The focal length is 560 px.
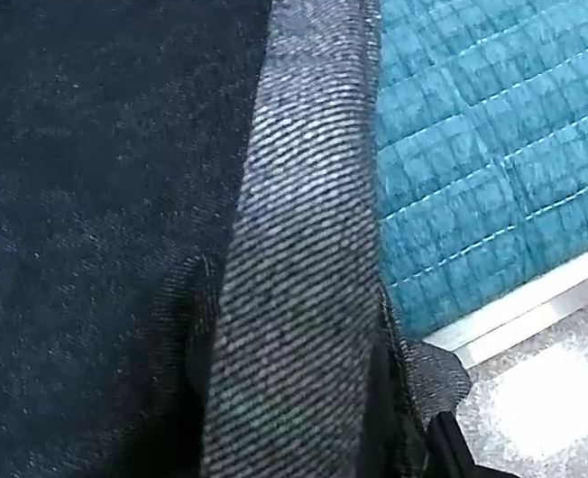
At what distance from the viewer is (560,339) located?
1.826ft

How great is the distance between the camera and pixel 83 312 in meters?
0.173

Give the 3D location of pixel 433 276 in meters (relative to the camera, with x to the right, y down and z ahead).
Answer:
(0.050, 0.013, 0.196)

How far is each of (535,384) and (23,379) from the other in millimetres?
538

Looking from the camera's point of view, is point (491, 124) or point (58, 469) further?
point (491, 124)

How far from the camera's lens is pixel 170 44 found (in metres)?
0.205

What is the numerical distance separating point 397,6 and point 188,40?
0.277 ft

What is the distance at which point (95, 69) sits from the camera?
0.203m

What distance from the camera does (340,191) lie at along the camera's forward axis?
76 millimetres

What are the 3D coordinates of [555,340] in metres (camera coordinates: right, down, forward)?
(0.290, 0.109, 0.558)

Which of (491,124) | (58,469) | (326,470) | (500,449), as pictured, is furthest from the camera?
(500,449)

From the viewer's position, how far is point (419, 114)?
20.1 cm

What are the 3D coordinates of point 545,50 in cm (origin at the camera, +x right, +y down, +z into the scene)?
(9.5, -7.4, 19.0)

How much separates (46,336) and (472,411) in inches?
20.10

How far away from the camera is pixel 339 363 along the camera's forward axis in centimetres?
6.7

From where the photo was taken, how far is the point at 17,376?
164 mm

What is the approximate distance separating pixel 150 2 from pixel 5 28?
0.071m

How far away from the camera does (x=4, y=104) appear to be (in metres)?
0.198

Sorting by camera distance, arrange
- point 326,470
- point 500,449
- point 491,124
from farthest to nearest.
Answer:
point 500,449 → point 491,124 → point 326,470

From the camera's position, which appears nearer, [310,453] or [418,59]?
[310,453]

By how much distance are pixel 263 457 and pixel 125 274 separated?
0.129m

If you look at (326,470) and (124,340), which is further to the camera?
(124,340)

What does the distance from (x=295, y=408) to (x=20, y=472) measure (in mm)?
138
